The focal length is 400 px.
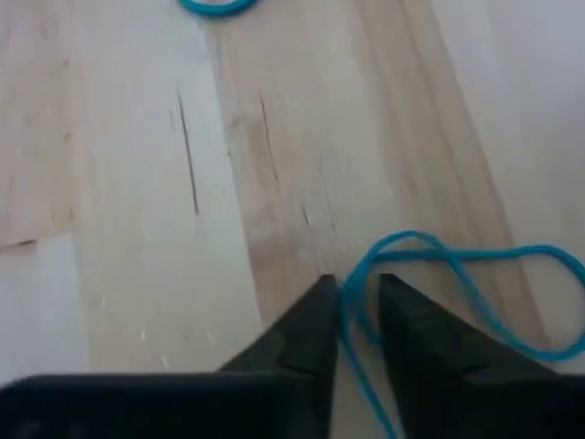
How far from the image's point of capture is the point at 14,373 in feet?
0.34

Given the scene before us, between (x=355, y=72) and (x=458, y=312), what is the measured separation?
0.236 feet

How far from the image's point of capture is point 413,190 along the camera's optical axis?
10.5cm

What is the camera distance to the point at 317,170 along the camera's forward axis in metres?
0.11

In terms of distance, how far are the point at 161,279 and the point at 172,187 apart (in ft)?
0.08

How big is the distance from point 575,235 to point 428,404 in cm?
7.0

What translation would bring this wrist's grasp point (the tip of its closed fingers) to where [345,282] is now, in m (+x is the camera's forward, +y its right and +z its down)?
(-0.006, -0.005, -0.004)

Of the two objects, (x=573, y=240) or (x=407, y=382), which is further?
(x=573, y=240)

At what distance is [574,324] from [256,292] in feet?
0.28

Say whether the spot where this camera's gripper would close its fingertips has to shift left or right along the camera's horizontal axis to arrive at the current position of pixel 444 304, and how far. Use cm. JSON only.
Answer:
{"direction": "right", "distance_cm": 2.1}

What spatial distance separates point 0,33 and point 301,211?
9.8 centimetres

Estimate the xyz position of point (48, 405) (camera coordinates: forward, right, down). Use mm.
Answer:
(36, -22, 16)

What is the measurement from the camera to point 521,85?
0.357 ft

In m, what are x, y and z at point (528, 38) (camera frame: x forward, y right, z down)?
(0.111, 0.069, -0.053)

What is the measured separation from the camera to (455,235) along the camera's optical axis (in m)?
0.10

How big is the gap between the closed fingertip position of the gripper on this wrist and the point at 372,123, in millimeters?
47

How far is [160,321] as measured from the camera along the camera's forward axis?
4.05 inches

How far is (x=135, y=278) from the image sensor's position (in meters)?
0.10

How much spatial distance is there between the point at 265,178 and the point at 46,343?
0.07 m

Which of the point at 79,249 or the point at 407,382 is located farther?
the point at 79,249

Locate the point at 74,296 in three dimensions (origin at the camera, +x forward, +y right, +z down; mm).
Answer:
(105, -55, 20)

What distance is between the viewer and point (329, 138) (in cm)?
10.8

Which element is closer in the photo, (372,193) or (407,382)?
(407,382)

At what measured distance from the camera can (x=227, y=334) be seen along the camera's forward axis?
102mm
